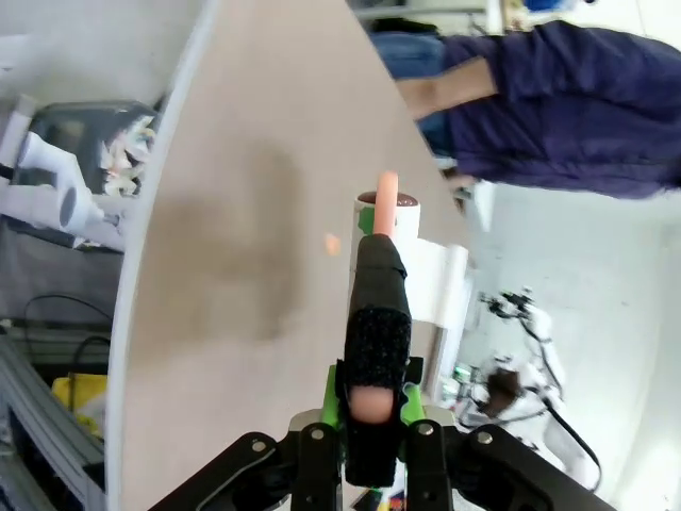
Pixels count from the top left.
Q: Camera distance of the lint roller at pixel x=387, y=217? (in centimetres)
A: 17.6 cm.
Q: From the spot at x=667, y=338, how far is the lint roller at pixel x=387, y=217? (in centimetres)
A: The distance is about 376.9 cm.
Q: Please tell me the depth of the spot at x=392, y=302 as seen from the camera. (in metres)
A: 0.112 m from the camera.
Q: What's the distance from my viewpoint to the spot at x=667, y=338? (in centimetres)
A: I'd say 249.2 cm.
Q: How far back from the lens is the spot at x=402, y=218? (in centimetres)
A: The camera is 20.9 cm from the spot at x=402, y=218.
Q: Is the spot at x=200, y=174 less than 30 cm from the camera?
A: yes
